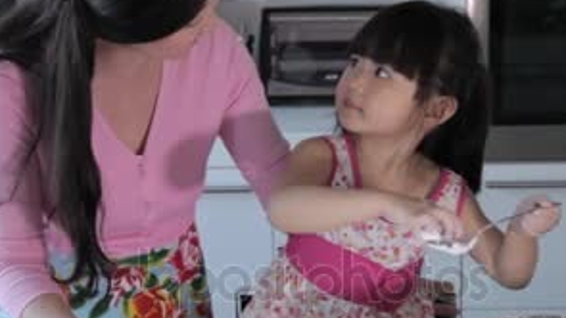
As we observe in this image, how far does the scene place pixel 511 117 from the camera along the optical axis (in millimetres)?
2555

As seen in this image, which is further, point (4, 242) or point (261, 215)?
point (261, 215)

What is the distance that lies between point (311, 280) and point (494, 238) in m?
0.26

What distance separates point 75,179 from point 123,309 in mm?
244

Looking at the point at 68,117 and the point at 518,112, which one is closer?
the point at 68,117

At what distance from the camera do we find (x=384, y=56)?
1.51 meters

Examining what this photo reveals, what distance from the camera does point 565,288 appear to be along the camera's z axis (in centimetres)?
261

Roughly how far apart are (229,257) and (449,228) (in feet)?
4.06

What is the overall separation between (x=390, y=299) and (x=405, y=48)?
1.18 feet

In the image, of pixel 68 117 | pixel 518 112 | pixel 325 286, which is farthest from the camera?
pixel 518 112

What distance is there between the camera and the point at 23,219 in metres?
1.40

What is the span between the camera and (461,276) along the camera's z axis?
259 centimetres

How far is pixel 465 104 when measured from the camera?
1633 mm

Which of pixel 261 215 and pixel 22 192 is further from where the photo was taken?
pixel 261 215

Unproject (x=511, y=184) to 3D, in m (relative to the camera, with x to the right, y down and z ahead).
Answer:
(0.50, 0.06, 2.55)

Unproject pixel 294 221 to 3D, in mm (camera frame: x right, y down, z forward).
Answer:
(15, 83, 1551)

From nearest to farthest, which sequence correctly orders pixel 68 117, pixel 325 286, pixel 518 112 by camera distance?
pixel 68 117 < pixel 325 286 < pixel 518 112

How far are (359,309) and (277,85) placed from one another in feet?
3.84

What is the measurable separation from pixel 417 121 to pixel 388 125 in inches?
2.8

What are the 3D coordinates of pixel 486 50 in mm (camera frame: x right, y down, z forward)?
(440, -235, 2504)

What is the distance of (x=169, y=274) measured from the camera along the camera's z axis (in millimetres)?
1590

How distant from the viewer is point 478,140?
5.52 feet

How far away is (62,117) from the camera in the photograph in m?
1.37
